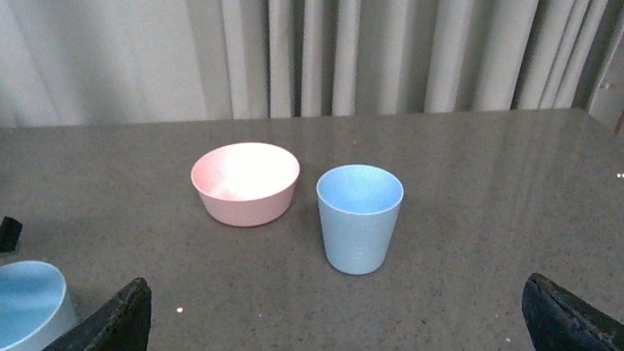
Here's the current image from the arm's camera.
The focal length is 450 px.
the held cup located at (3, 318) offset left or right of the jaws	Left by 0.23m.
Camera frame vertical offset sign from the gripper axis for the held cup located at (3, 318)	Down.
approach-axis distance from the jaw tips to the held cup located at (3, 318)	0.16m.
